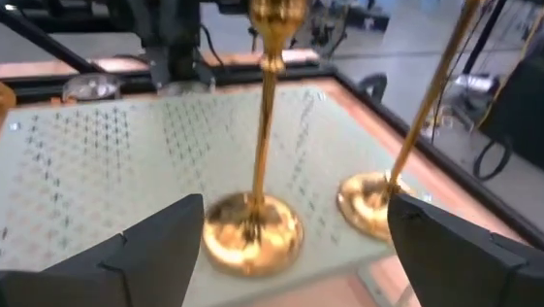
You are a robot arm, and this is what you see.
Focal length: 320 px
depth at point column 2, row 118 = 1.7 feet
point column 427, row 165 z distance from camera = 1.8 feet
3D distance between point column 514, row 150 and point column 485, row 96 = 1.9 feet
